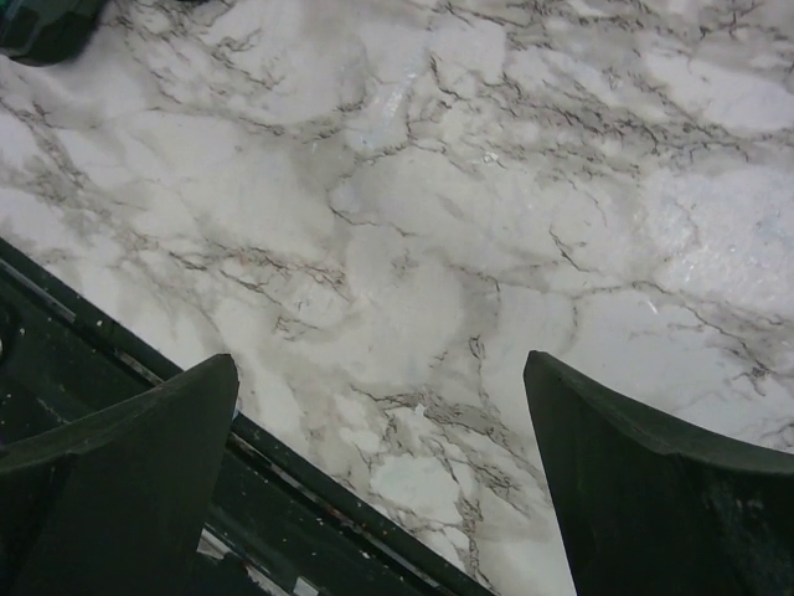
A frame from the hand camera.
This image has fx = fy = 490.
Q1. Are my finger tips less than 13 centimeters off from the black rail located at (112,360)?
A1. No

